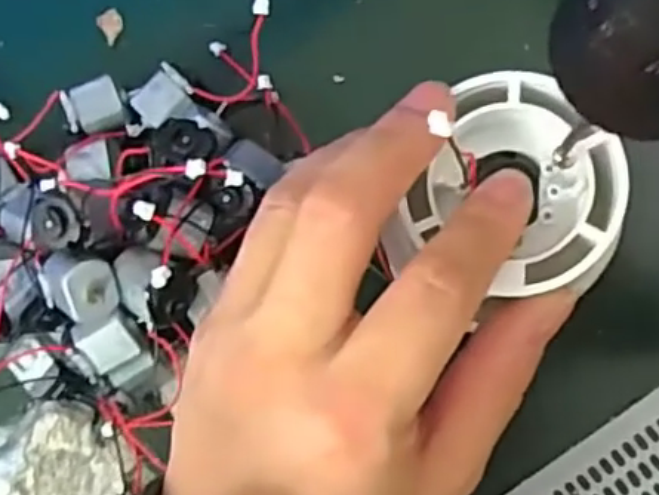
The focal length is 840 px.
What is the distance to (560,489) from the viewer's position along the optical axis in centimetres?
26.8

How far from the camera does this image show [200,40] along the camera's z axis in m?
0.299

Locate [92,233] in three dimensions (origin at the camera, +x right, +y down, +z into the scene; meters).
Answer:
(-0.069, -0.004, 0.245)

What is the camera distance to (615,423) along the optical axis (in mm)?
269

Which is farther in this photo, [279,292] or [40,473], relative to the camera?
[40,473]

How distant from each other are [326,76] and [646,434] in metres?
0.161

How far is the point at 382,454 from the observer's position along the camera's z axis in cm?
17.6

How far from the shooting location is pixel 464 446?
20.1cm

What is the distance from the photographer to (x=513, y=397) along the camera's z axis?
0.205m

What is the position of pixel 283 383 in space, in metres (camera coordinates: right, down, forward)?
(-0.010, 0.029, 0.181)

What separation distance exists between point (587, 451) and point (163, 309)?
142 millimetres

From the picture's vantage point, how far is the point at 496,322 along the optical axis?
7.95 inches

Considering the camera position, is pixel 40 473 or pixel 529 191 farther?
pixel 40 473

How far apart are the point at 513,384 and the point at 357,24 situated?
0.500 feet

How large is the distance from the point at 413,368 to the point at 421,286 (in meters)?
0.017

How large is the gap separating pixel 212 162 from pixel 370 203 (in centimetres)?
8.9

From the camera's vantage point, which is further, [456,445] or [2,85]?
[2,85]

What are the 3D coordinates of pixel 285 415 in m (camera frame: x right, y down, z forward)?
(-0.009, 0.036, 0.180)

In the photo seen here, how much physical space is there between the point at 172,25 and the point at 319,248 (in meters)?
0.159

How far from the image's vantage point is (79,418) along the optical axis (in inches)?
11.39

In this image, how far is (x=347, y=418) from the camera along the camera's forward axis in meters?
0.174
